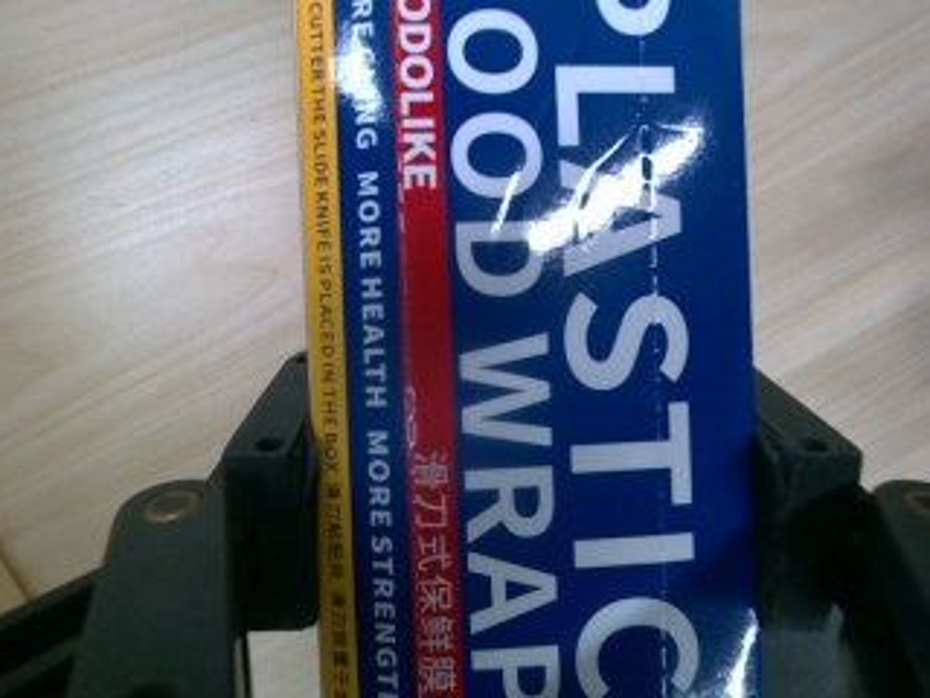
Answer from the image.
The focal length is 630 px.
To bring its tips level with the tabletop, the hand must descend 129 mm.
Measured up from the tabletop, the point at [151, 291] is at 0 mm.
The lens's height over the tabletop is 235 mm.
